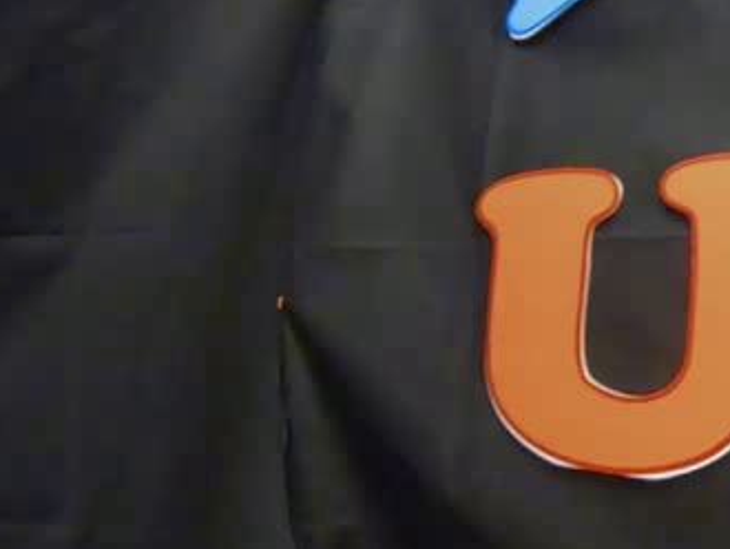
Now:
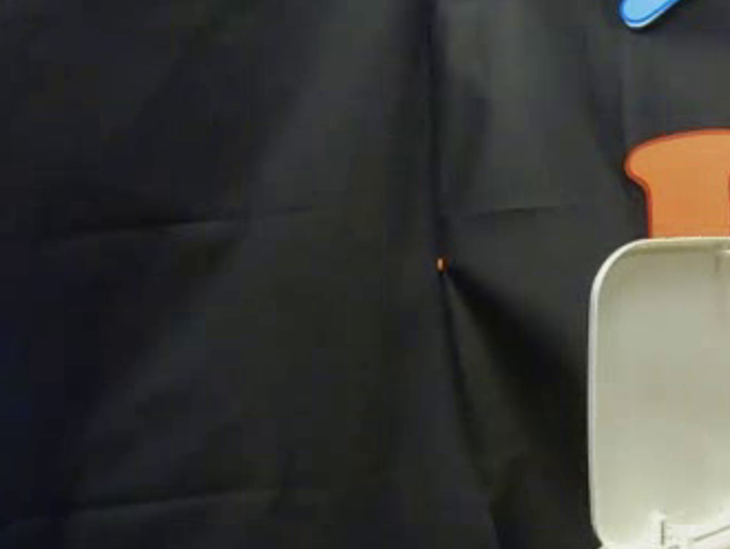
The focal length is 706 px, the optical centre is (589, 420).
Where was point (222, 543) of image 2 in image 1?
out of view
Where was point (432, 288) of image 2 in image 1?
[270, 329]
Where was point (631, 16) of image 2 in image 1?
[516, 26]
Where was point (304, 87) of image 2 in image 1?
[159, 96]
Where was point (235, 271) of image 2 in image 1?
[57, 294]
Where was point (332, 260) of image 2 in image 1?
[159, 289]
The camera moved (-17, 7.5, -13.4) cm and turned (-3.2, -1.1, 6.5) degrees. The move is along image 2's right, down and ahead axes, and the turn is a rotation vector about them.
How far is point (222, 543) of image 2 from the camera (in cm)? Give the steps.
Same point in image 1: out of view, so can't triangulate
Depth by eye: about 76.5 cm
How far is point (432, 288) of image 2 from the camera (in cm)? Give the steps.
Same point in image 1: (270, 329)
Lens distortion: too large to triangulate
Depth by eye: about 89.9 cm
